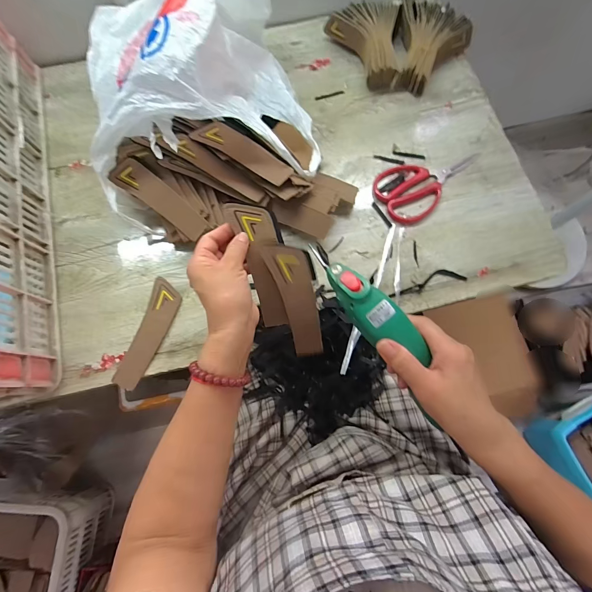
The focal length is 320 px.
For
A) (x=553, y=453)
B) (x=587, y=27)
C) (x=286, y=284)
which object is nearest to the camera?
(x=286, y=284)

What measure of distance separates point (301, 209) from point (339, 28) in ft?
1.240

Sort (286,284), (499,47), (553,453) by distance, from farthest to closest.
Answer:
(499,47) → (553,453) → (286,284)

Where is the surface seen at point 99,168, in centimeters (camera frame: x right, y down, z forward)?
(-26.3, -17.1, 42.1)

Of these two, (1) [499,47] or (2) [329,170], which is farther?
(1) [499,47]

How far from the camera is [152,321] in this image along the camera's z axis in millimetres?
449

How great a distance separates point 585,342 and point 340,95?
3.158ft

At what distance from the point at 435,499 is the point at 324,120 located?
0.567m

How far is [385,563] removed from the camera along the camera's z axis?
0.591ft

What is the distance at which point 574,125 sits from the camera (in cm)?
122.5

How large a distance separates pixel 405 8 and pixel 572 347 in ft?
3.121

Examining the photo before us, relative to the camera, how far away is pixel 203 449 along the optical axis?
291 mm

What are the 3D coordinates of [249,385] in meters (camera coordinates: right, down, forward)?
(-0.065, 0.125, 0.442)

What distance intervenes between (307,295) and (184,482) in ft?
0.740

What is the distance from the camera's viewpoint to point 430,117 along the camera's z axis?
557 millimetres

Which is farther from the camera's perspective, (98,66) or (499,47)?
(499,47)

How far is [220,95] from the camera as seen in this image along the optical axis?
433 mm

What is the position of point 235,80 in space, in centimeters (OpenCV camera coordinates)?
(-8.3, -29.6, 43.4)

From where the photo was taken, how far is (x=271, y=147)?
0.428 metres

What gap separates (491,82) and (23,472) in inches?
103.07

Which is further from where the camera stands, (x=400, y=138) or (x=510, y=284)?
(x=400, y=138)

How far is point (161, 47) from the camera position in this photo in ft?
1.167

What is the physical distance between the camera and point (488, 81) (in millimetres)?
1838
